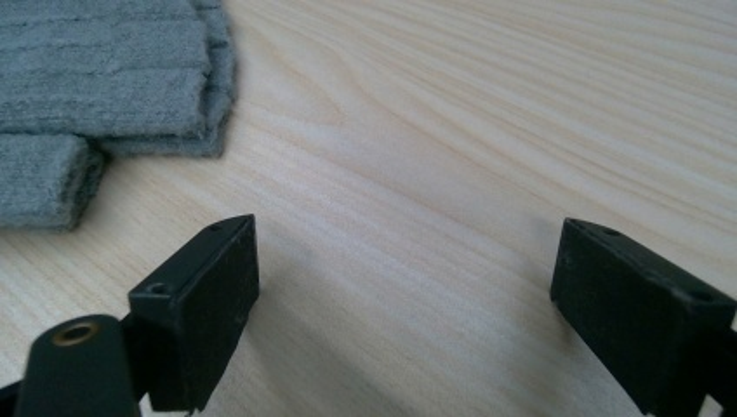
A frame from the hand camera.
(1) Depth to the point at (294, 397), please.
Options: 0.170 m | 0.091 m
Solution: 0.091 m
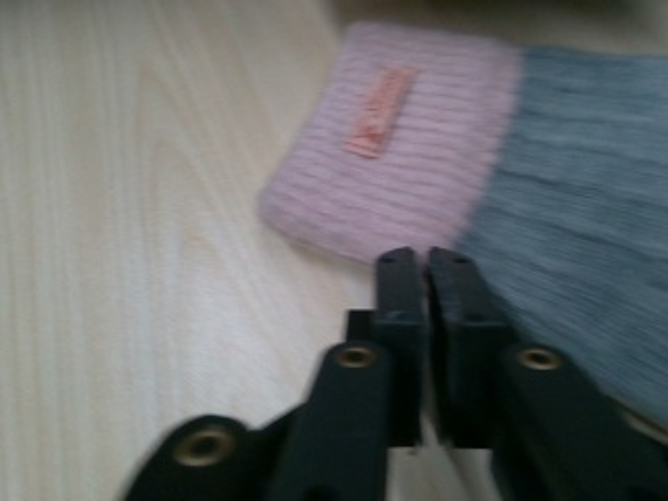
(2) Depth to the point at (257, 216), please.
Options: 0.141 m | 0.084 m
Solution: 0.141 m
